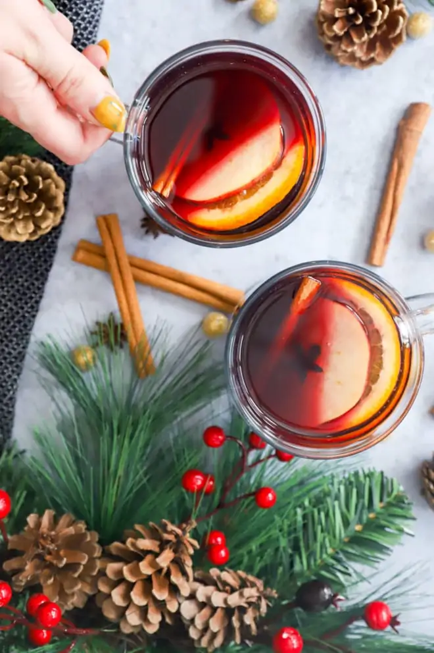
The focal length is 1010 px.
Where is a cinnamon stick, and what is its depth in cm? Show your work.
Position in the image: (175, 276)
Edges: (78, 242), (244, 299)
Apparent span = √((244 − 78)² + (299 − 242)²) = 176 px
Actual span ≈ 8.4 cm
Distance from the camera = focal length × actual span / apparent span = 1010 × 8.4 / 176 = 48.2 cm
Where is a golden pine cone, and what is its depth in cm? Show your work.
Position in the image: (146, 576)
Edges: (120, 628), (175, 526)
Apparent span = √((175 − 120)² + (628 − 526)²) = 116 px
Actual span ≈ 4.9 cm
Distance from the camera = focal length × actual span / apparent span = 1010 × 4.9 / 116 = 42.7 cm
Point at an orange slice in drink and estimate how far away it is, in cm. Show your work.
Position in the image: (378, 354)
Edges: (370, 417), (373, 295)
Apparent span = √((373 − 370)² + (417 − 295)²) = 122 px
Actual span ≈ 5.4 cm
Distance from the camera = focal length × actual span / apparent span = 1010 × 5.4 / 122 = 44.7 cm
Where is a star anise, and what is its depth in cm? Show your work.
Position in the image: (305, 360)
Edges: (300, 345), (302, 382)
Apparent span = √((302 − 300)² + (382 − 345)²) = 37 px
Actual span ≈ 1.6 cm
Distance from the camera = focal length × actual span / apparent span = 1010 × 1.6 / 37 = 43.7 cm
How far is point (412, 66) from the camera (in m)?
0.48
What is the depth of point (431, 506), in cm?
48.9
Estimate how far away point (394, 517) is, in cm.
47.2
